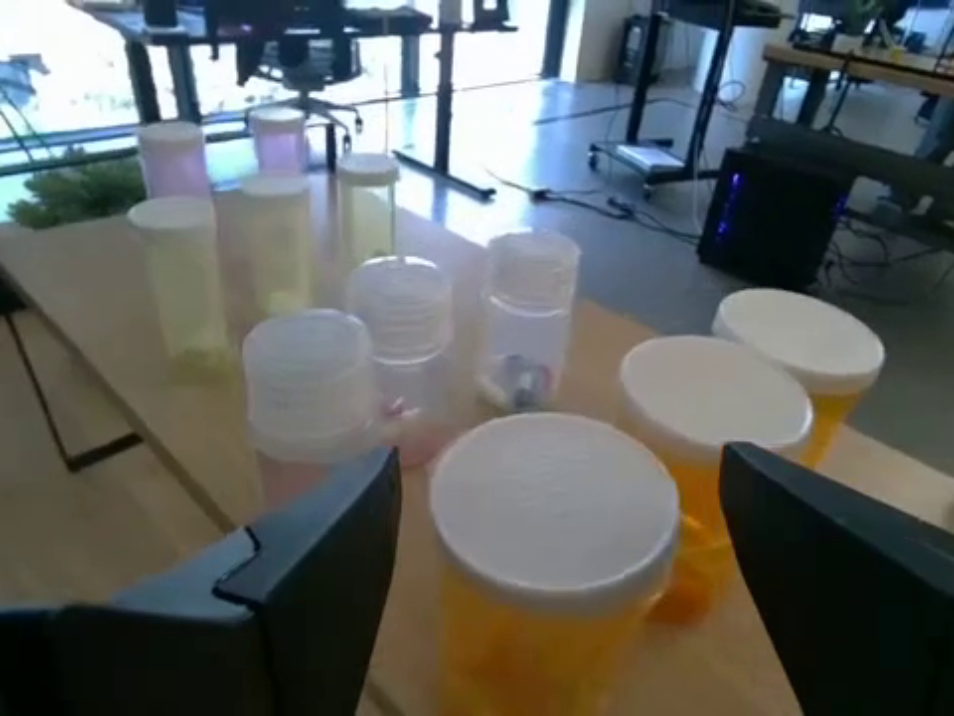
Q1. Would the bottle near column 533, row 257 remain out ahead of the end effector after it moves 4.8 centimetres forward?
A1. Yep

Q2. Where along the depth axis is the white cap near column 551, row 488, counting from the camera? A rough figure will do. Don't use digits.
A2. Eleven centimetres

